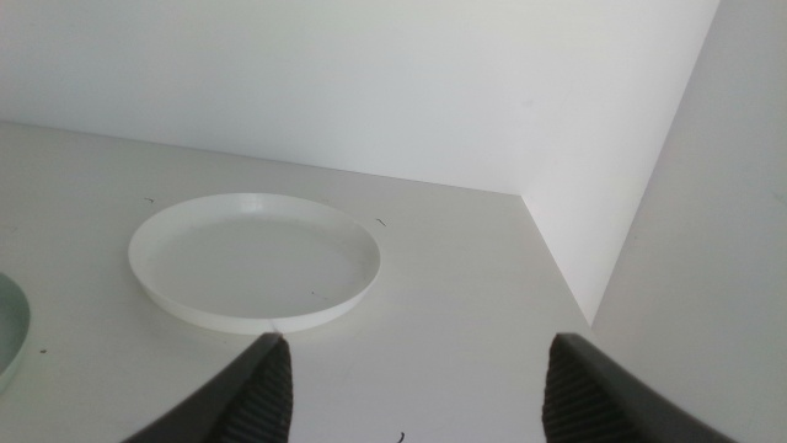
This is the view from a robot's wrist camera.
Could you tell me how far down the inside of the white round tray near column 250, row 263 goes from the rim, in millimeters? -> Roughly 17 mm.
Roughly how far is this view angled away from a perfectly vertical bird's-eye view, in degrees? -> Roughly 64 degrees.
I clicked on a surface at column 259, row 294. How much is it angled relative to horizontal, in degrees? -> Roughly 1 degree.
